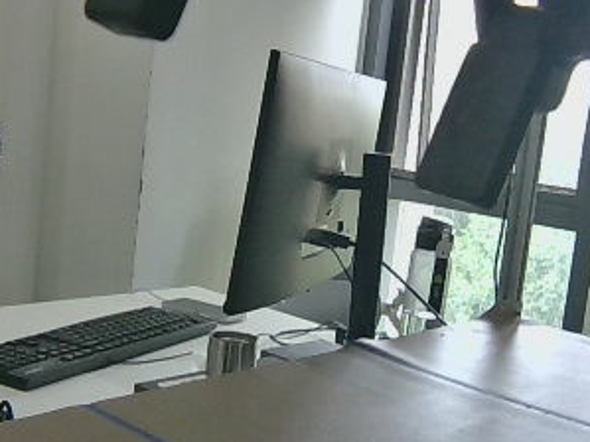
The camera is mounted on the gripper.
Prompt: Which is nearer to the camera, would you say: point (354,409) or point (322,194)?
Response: Point (354,409) is nearer.

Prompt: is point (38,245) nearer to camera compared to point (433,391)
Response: no

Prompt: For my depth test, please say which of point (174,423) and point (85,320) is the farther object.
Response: Point (85,320), I'd say.

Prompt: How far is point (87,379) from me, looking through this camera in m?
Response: It's about 1.22 m away.

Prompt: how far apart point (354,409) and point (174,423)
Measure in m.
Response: The distance is about 0.19 m.

